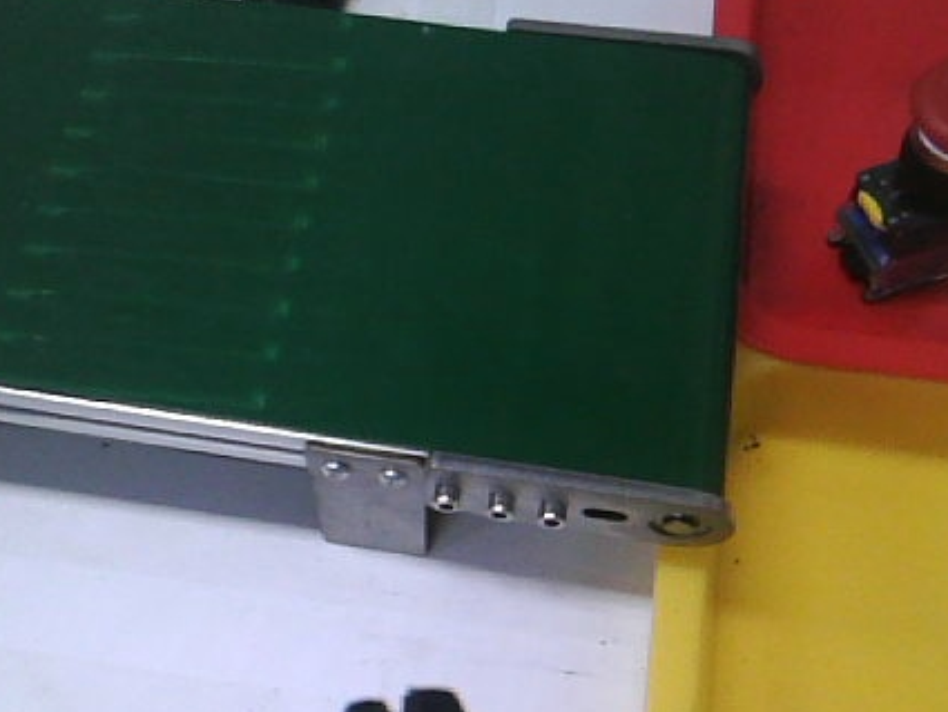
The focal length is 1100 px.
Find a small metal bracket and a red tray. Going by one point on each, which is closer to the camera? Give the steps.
Small metal bracket: pixel (371, 492), depth ≈ 30.6 cm
Red tray: pixel (848, 39), depth ≈ 42.7 cm
Depths: 30.6 < 42.7
Closer: small metal bracket
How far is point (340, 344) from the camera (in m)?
0.300
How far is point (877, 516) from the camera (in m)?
0.346
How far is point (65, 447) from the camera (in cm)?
37.0
